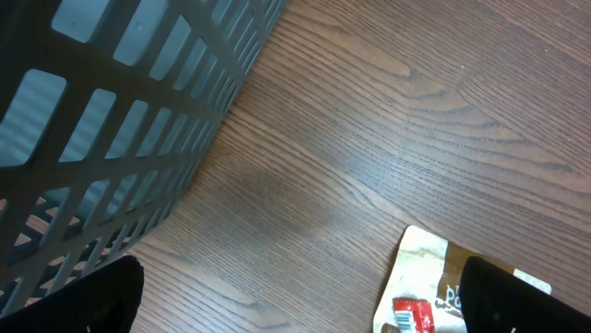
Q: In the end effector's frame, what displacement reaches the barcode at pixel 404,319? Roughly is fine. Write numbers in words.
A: right: eleven centimetres, then down: nineteen centimetres, then forward: thirteen centimetres
